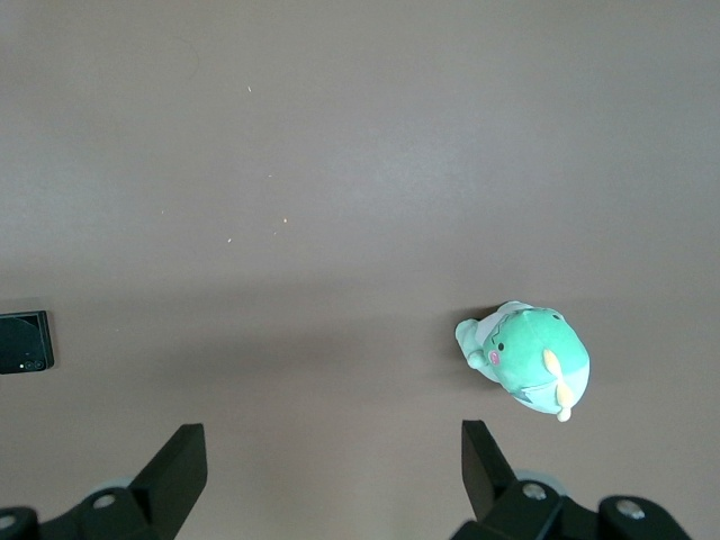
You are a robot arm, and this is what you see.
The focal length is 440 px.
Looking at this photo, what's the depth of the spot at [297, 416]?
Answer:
62.8 centimeters.
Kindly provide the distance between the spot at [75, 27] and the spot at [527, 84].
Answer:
59.3 centimeters.
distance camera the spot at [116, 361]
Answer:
61.5 centimeters.
